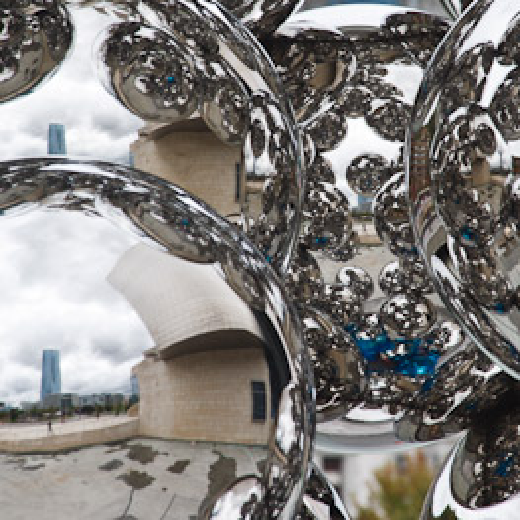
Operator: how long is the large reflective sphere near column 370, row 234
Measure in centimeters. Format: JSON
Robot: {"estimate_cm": 99}
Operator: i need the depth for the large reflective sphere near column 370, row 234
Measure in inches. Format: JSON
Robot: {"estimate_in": 189}
